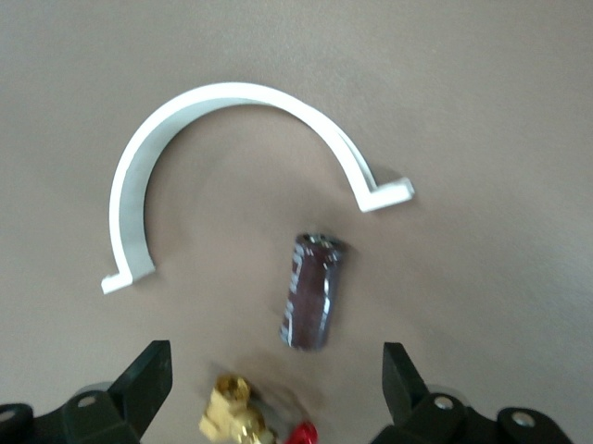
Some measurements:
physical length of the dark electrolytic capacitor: 2.6 inches.
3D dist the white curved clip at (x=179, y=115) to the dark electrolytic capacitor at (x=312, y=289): 4.9 inches.
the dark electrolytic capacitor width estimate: 1.0 inches.
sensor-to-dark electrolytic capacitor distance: 7.7 inches.
